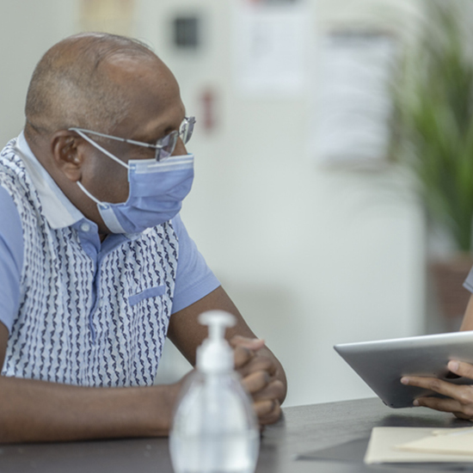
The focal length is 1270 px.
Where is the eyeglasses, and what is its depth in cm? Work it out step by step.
Position in the image: (162, 143)
Opposite edges: (70, 130), (192, 135)
Apparent size = √((192 − 70)² + (135 − 130)²) = 122 px
Actual size ≈ 14.9 cm
Distance = focal length × actual size / apparent size = 1270 × 14.9 / 122 = 155.1 cm
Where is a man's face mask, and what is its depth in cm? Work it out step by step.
Position in the image: (148, 183)
Opposite edges: (109, 230), (194, 119)
Apparent size = √((194 − 109)² + (230 − 119)²) = 140 px
Actual size ≈ 17.2 cm
Distance = focal length × actual size / apparent size = 1270 × 17.2 / 140 = 156.0 cm
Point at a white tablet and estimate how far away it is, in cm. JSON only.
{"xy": [439, 354], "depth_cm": 145.1}
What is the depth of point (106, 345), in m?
1.57
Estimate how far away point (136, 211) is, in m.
1.56
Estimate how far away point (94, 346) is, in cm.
154.7
